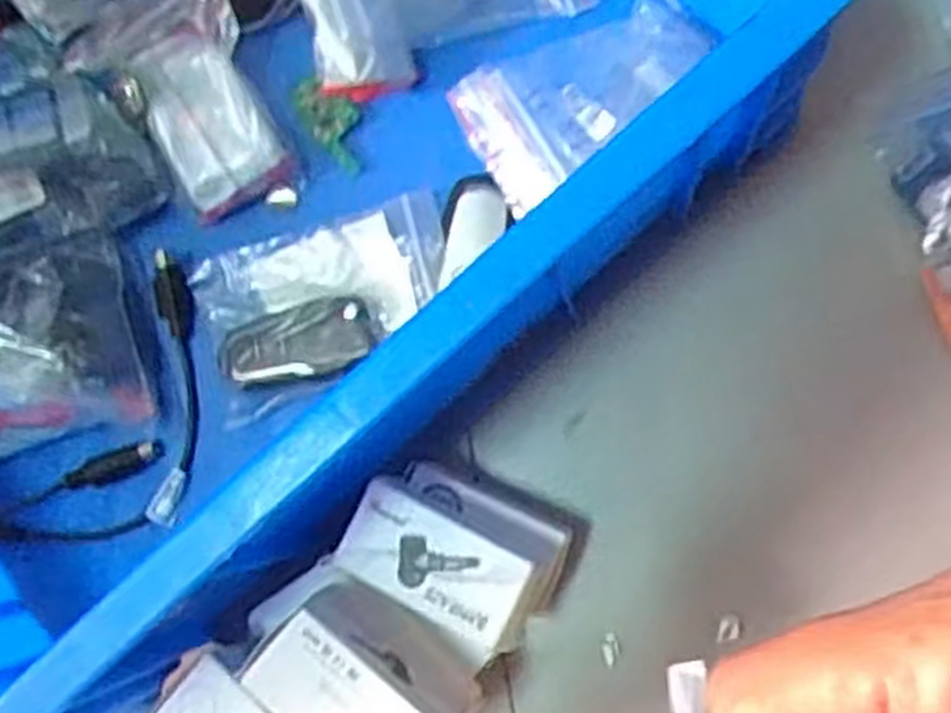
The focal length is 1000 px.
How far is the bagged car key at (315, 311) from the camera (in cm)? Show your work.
Edge pixels: (198, 311), (442, 233)
True size ≈ 11.1 cm
Size in the image = √((442 - 198)² + (311 - 233)²) = 256 px
Distance from the camera = focal length × true size / size in the image = 1000 × 11.1 / 256 = 43.4 cm
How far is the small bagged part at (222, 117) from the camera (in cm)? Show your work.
Edge pixels: (167, 40), (252, 201)
True size ≈ 8.0 cm
Size in the image = √((252 - 167)² + (201 - 40)²) = 182 px
Distance from the camera = focal length × true size / size in the image = 1000 × 8.0 / 182 = 44.0 cm
